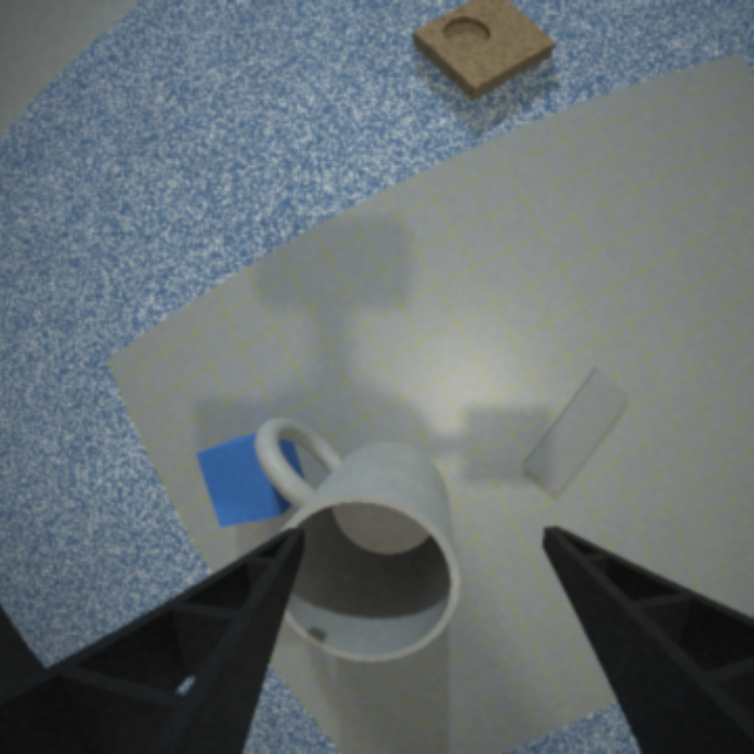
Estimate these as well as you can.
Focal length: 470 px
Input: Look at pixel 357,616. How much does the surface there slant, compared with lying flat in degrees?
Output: Approximately 90 deg
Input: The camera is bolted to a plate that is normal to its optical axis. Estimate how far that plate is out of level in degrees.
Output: Approximately 6 deg
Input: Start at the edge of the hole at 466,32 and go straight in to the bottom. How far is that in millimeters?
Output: Approximately 6 millimeters
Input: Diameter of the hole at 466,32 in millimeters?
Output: Approximately 29 millimeters
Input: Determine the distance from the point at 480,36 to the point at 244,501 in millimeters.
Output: Approximately 302 millimeters
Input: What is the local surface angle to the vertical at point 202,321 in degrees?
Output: Approximately 90 deg
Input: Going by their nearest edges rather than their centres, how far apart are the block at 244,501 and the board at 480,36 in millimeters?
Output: Approximately 221 millimeters
